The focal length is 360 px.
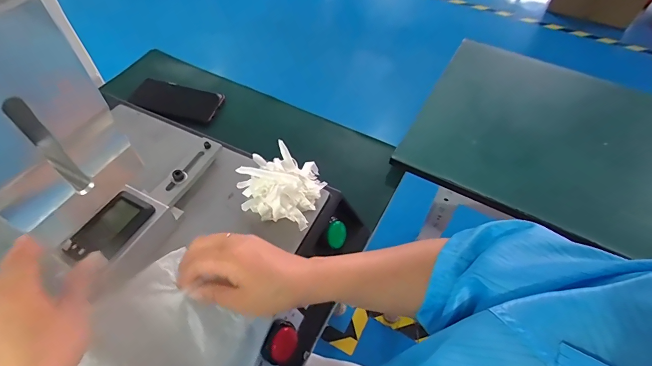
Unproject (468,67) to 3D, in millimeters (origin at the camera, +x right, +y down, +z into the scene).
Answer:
(276, -224, 698)

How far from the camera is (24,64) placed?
0.709ft

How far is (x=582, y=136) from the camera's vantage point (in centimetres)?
70.6

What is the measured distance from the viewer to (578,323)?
0.718ft

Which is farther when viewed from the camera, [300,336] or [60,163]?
[300,336]

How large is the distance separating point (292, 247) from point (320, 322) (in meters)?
0.102

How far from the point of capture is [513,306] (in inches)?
9.89

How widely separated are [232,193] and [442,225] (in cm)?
38.6

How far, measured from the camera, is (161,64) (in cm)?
70.2

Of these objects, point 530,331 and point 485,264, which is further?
point 485,264

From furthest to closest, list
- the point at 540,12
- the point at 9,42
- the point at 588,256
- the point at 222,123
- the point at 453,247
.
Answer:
1. the point at 540,12
2. the point at 222,123
3. the point at 453,247
4. the point at 588,256
5. the point at 9,42

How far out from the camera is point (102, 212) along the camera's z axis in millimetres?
378

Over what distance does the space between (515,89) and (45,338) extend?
76.8cm

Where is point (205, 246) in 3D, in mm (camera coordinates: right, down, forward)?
(-112, 59, 335)

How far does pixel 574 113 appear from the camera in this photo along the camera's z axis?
69.9 cm

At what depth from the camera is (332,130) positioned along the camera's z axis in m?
0.642

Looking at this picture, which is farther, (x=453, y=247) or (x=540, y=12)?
(x=540, y=12)

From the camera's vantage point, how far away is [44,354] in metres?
0.262

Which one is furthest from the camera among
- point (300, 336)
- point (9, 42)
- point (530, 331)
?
point (300, 336)

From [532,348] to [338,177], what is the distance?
44.5 centimetres

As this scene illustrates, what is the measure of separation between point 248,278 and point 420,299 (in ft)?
0.561

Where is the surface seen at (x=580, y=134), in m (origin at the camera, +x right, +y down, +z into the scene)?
(0.500, -0.095, 0.707)

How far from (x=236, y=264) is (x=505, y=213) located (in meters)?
0.405
